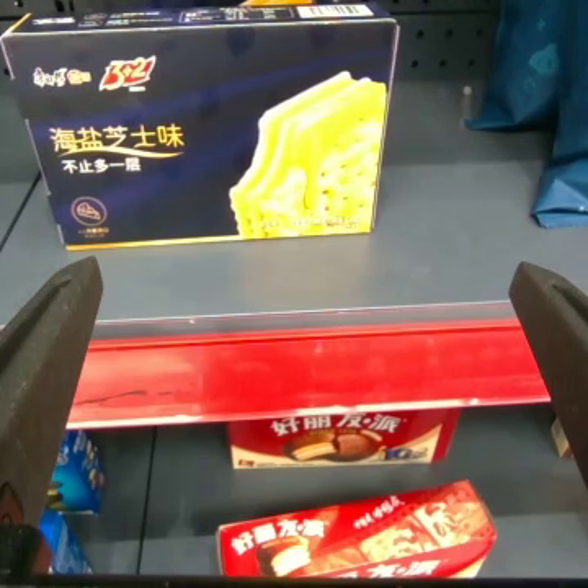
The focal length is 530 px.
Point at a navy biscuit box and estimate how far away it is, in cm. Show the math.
Location: (201, 133)
Opposite edges: (30, 133), (385, 113)
Apparent size = √((385 - 30)² + (133 - 113)²) = 356 px
Actual size ≈ 16.9 cm
Distance from the camera = focal length · actual size / apparent size = 530 · 16.9 / 356 = 25.2 cm
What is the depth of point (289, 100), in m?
0.251
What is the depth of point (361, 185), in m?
0.273
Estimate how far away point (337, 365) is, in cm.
24.3
